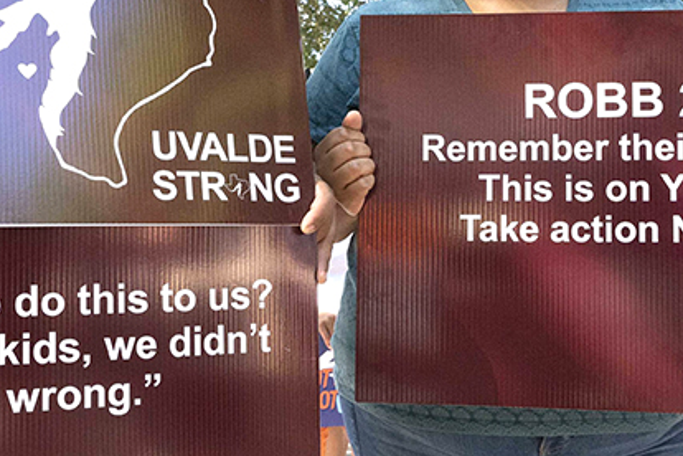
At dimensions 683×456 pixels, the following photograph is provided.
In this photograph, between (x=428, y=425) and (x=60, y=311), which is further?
(x=428, y=425)

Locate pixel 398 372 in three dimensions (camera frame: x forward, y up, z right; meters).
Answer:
(1.91, -0.24, 0.09)

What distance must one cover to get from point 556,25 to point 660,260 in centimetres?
43

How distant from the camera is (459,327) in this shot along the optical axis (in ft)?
6.30

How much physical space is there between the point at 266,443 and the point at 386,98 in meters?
0.61

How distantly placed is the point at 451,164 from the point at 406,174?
0.25 ft

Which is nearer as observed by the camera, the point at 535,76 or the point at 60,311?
the point at 60,311

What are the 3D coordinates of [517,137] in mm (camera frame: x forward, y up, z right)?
(1951, 153, 296)

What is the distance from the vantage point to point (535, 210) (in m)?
1.95

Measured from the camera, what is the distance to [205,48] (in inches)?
68.0

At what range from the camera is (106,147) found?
1.63m

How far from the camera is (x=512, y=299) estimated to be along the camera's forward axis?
1932mm

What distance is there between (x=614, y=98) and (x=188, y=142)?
74 centimetres

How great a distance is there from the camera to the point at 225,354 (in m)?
1.73

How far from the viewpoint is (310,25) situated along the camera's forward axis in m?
22.6

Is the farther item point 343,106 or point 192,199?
point 343,106

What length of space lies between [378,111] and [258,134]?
0.28 m

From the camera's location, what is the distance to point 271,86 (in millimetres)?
1760

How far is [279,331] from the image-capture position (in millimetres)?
1758

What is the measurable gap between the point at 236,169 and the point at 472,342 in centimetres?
50

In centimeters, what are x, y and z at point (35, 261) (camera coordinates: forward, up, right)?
(163, -5, -44)
